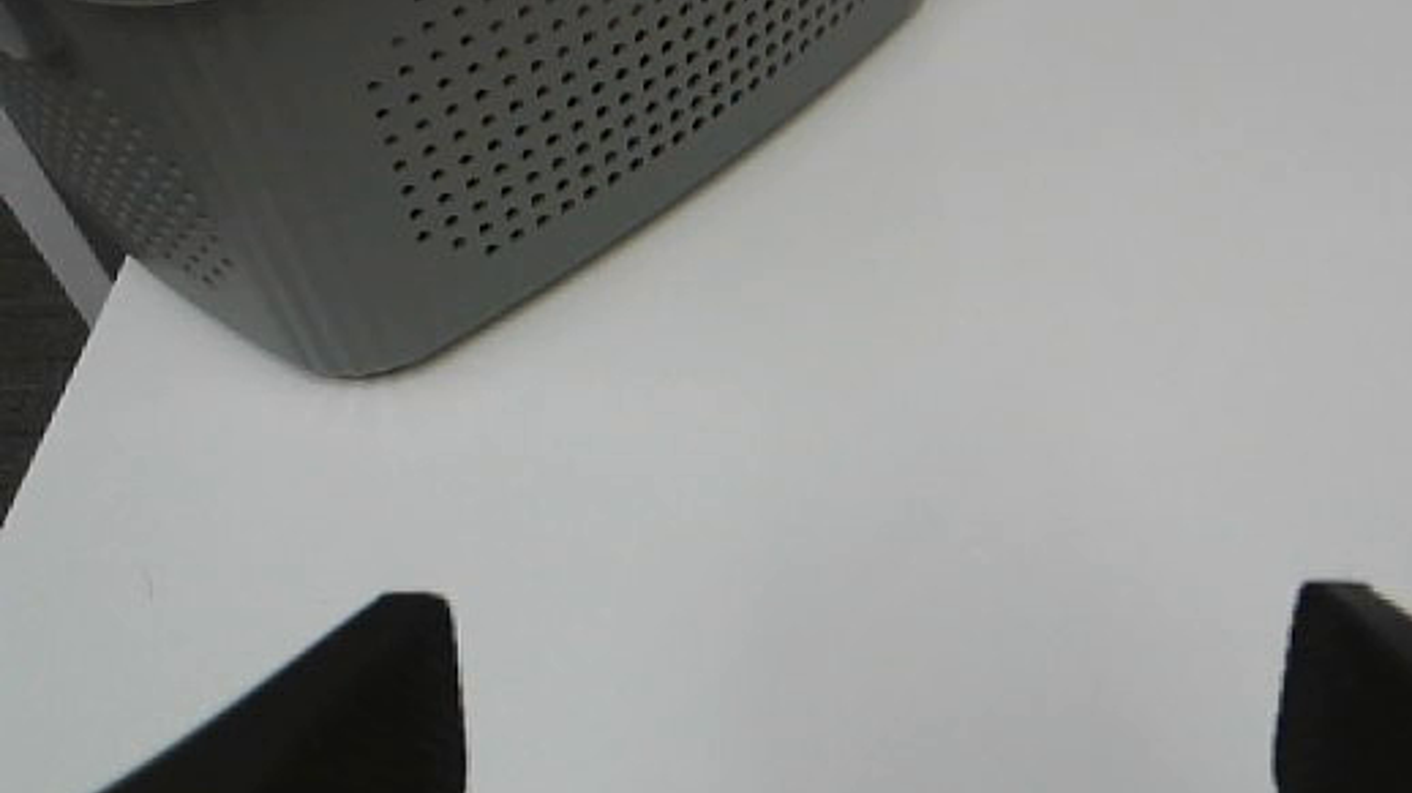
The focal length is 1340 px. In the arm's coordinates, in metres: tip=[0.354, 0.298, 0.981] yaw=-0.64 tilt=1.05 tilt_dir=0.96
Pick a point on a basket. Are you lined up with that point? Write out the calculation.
Basket: pixel (601, 36)
Where the gripper would land if lowered vertically: below the image
Error right in the image ≈ -0.091 m
Error up in the image ≈ 0.299 m
Image right, in the arm's axes = (cos(yaw), sin(yaw)) = (cos(-0.64), sin(-0.64)) = (0.802, -0.597)
Image up, in the arm's axes = (-sin(yaw), cos(yaw)) = (0.597, 0.802)
Move = error right · image right + error up · image up = -0.091 · (0.802, -0.597) + 0.299 · (0.597, 0.802) = (0.106, 0.294) m
Goal = tip + move = (0.354, 0.298) + (0.106, 0.294) = (0.460, 0.592) m
Length of the move = √(0.106² + 0.294²) = 0.313 m
Lined up (within 0.02 m)? 0.313 ≥ 0.02, so no
